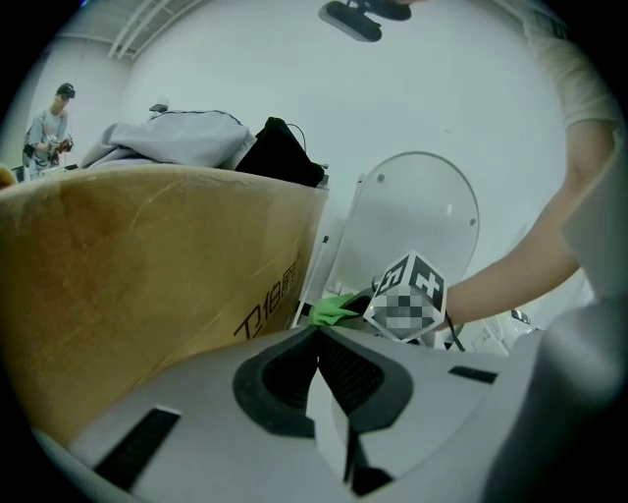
Find the lid and give the pixel. Write "None" for anything that's not in the picture.
column 417, row 211

Given pixel column 362, row 178 and the cloth near column 334, row 309, return the one farther from the camera. Write "None" for anything that's not in the picture.
pixel column 362, row 178

How far into the scene is pixel column 437, row 186, counting from the camera? Measure in centimetres. Digits only.
26.8

Is pixel column 191, row 294 nearer to the camera than pixel column 326, row 223, or the other way round?
pixel column 191, row 294

